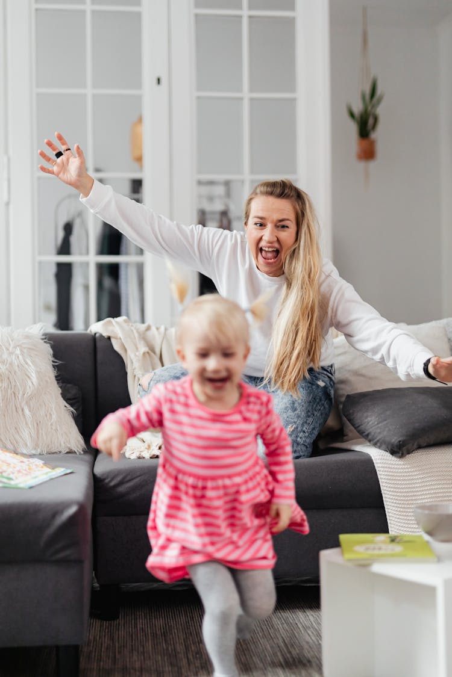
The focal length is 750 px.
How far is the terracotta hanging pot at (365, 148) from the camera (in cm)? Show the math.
Edges: (366, 138), (366, 162)
Actual size ≈ 14.4 cm
Size in the image = 162 − 138 = 24 px
Distance = focal length × actual size ÷ size in the image = 750 × 14.4 ÷ 24 = 450.0 cm
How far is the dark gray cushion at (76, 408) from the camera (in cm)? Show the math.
Edges: (58, 382), (82, 431)
Actual size ≈ 18.8 cm
Size in the image = √((82 − 58)² + (431 − 382)²) = 55 px
Distance = focal length × actual size ÷ size in the image = 750 × 18.8 ÷ 55 = 256.4 cm
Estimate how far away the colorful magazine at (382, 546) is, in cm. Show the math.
Edges: (341, 549), (432, 549)
Actual size ≈ 18.5 cm
Size in the image = 432 − 341 = 91 px
Distance = focal length × actual size ÷ size in the image = 750 × 18.5 ÷ 91 = 152.5 cm
